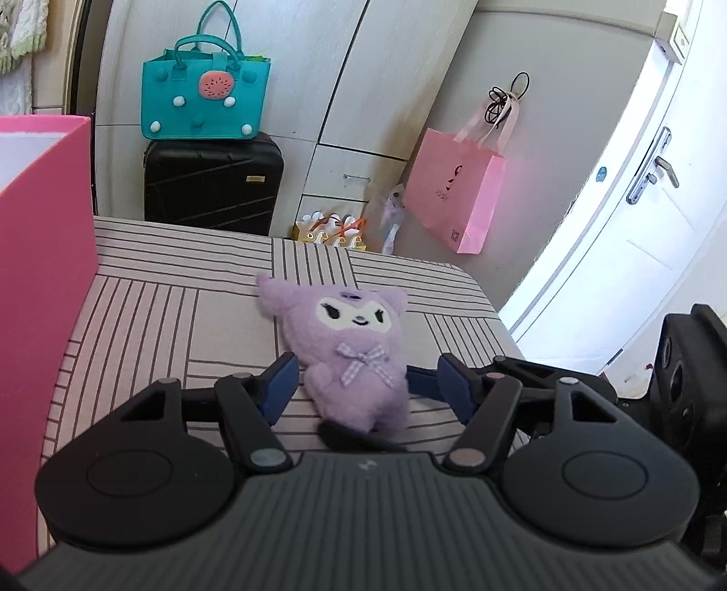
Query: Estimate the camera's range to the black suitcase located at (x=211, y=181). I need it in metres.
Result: 0.717 m
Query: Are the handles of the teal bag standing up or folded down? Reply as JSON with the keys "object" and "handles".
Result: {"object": "teal bag", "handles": "standing up"}
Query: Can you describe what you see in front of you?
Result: A light purple plush toy with a bow sits on a striped surface, just beyond my black gripper. Behind it are a teal bag on top of a black case, pale cabinets and a pink bag hanging on the wall. A white door is on the right, and something pink stands at the left edge.
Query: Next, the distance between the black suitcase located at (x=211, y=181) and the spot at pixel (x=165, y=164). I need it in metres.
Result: 0.122 m
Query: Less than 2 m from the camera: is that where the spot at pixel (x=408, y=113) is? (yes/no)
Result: yes
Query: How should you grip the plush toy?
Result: Gently, around its soft body.
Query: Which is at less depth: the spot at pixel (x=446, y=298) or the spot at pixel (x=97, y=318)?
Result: the spot at pixel (x=97, y=318)
